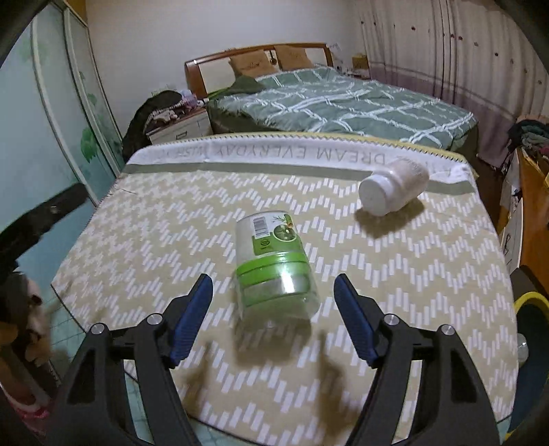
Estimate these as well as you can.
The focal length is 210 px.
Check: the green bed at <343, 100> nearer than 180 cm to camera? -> Yes
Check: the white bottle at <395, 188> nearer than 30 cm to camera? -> Yes
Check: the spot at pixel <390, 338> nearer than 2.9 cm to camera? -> No
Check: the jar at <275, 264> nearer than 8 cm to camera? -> No
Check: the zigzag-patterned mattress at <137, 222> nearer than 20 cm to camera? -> No
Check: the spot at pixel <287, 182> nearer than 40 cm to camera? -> Yes
